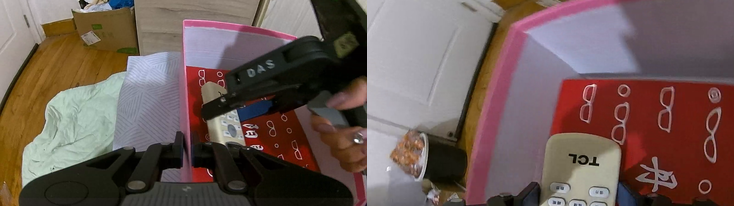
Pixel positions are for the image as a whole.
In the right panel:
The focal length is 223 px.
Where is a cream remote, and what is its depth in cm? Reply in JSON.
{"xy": [580, 189], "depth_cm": 13.1}
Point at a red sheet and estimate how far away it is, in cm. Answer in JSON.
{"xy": [684, 156], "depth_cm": 14.4}
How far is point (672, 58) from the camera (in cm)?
15.3
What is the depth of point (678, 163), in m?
0.146
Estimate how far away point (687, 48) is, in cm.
13.6
